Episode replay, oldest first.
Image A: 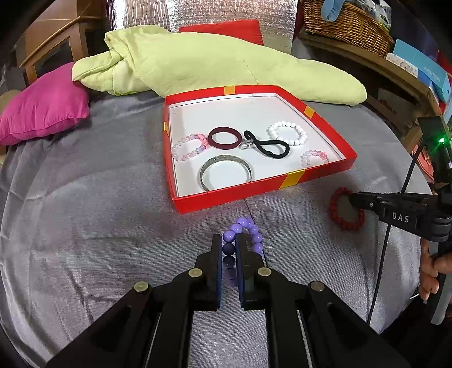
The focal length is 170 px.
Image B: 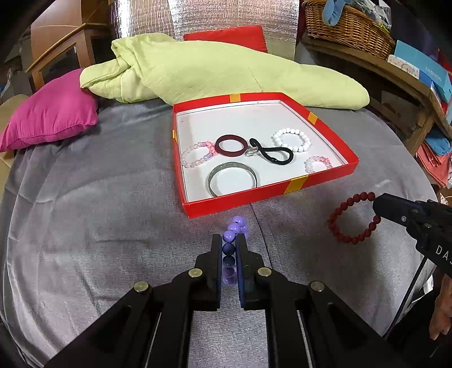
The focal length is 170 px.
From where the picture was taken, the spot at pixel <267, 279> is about 0.073 m away.
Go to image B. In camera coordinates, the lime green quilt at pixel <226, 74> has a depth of 0.329 m.
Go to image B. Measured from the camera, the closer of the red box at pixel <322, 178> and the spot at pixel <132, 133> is the red box at pixel <322, 178>.
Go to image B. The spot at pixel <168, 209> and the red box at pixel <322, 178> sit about 0.204 m from each other.
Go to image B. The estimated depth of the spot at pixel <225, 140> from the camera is 0.276 m.
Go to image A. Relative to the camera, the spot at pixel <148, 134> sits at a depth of 0.272 m.
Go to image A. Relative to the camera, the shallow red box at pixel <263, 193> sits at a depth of 0.197 m.
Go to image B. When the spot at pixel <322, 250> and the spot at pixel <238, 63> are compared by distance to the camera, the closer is the spot at pixel <322, 250>.
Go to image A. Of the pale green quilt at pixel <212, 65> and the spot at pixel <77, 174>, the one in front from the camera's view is the spot at pixel <77, 174>.
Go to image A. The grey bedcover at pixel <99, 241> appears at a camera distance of 0.154 m.
